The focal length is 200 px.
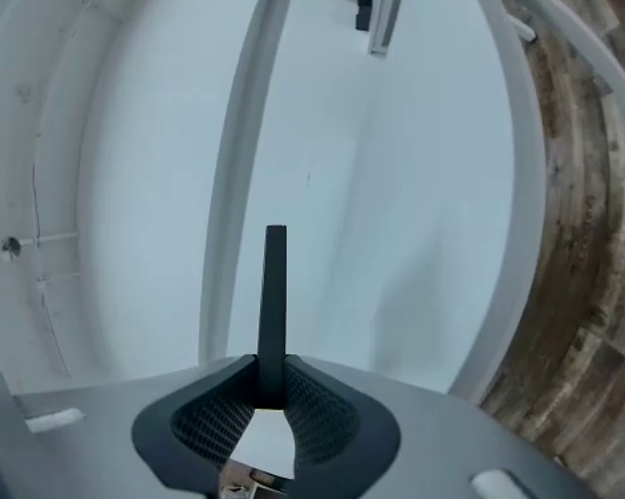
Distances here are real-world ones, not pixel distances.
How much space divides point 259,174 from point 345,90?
660 millimetres

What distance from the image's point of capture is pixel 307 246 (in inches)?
42.66

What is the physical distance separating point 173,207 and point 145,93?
33.53 inches

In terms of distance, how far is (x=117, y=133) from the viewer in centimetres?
88.8

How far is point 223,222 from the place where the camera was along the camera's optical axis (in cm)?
108.2

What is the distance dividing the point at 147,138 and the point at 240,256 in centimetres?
95.9

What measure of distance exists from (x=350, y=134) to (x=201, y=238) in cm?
96.8

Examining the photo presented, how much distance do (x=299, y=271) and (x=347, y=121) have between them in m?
0.846

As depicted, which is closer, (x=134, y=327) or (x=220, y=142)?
(x=220, y=142)

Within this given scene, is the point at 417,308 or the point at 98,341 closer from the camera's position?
the point at 417,308

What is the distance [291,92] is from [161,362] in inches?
81.81

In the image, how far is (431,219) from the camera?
38.77 inches

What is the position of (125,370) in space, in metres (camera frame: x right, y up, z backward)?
(-1.774, -1.189, -1.226)

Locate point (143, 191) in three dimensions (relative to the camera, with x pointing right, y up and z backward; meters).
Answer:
(-1.014, 0.377, -0.947)

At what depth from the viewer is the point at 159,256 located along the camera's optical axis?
3.307 feet

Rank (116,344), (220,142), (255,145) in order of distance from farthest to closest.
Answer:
(116,344) > (255,145) > (220,142)

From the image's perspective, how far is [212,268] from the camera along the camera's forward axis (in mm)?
1108

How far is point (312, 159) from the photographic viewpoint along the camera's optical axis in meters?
1.014

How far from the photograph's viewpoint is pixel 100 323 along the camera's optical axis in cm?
115.6

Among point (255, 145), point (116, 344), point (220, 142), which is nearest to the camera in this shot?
point (220, 142)

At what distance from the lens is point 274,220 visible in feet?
3.517

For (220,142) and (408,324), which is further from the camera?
(408,324)

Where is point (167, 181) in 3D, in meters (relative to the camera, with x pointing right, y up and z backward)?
(-0.807, 0.408, -0.933)
